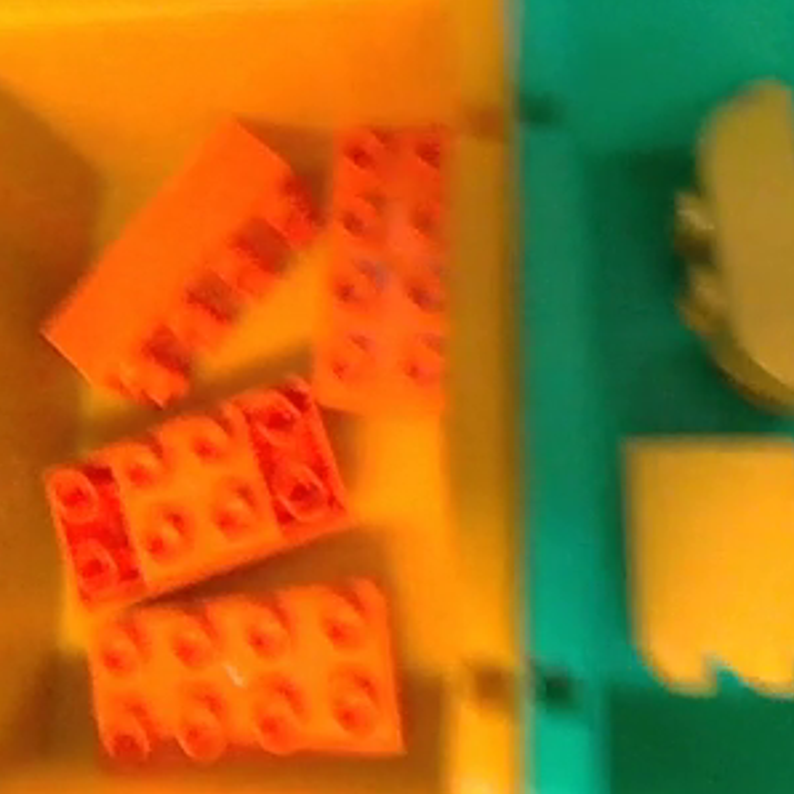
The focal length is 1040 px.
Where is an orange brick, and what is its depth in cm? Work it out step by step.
Location: (382, 310)
Edge pixels: (378, 409), (385, 132)
Apparent size = √((385 - 378)² + (409 - 132)²) = 277 px
Real size ≈ 6.2 cm
Depth = focal length × real size / apparent size = 1040 × 6.2 / 277 = 23.3 cm
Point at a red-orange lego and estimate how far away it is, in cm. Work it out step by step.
Location: (283, 670)
Edge pixels: (91, 679), (392, 666)
Apparent size = √((392 - 91)² + (679 - 666)²) = 301 px
Real size ≈ 6.4 cm
Depth = focal length × real size / apparent size = 1040 × 6.4 / 301 = 22.1 cm
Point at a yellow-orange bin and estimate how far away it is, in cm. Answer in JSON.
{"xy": [41, 102], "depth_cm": 22.5}
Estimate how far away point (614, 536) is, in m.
0.20
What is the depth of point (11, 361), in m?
0.22
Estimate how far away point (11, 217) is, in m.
0.22
